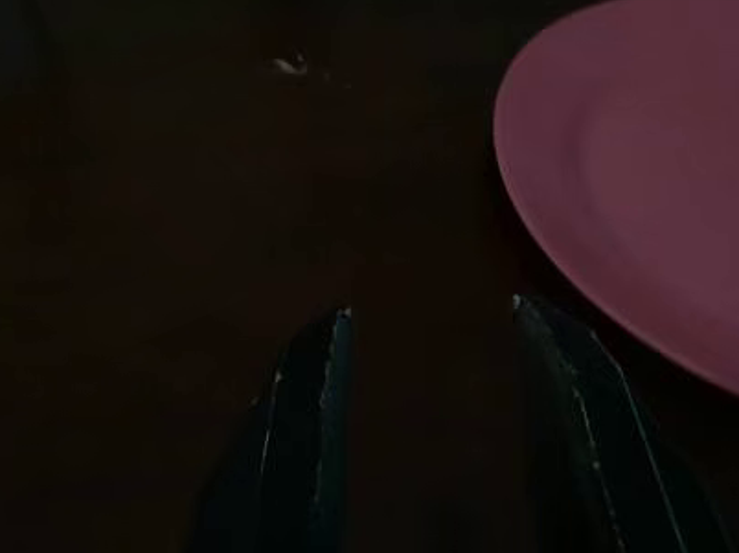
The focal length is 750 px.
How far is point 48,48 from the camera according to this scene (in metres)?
0.325

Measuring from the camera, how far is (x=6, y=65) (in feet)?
1.035

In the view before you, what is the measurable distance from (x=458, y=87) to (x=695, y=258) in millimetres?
120

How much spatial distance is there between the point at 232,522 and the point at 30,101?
27.5cm

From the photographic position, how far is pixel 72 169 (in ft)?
0.905

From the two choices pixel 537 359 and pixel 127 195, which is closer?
pixel 537 359

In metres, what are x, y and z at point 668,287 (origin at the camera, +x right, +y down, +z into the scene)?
(0.096, 0.003, 0.241)

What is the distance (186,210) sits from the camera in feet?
0.869

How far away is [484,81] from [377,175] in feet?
0.240

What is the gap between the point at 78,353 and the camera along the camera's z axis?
22.8 cm

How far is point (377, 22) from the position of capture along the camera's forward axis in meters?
0.347

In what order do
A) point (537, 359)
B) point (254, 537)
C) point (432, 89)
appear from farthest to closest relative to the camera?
point (432, 89)
point (537, 359)
point (254, 537)

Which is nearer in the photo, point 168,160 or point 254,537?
point 254,537

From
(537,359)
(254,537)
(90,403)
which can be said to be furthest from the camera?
(90,403)

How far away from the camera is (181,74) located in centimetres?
31.5

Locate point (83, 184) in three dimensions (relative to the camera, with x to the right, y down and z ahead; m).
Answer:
(-0.104, -0.034, 0.271)

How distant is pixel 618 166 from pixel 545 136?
0.031m

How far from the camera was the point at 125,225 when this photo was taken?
0.260 m

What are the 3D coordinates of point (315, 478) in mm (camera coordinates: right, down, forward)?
(-5, 19, 73)

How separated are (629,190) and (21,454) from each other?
8.47 inches

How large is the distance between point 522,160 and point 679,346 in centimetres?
8.4

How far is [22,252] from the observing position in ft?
0.822

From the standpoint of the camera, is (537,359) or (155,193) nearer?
(537,359)
